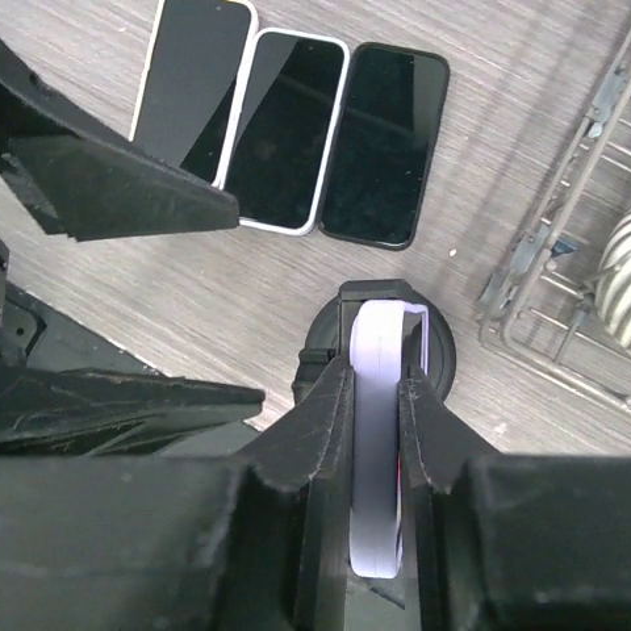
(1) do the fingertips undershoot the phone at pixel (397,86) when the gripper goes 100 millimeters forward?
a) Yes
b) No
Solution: a) Yes
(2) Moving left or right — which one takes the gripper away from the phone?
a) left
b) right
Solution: a) left
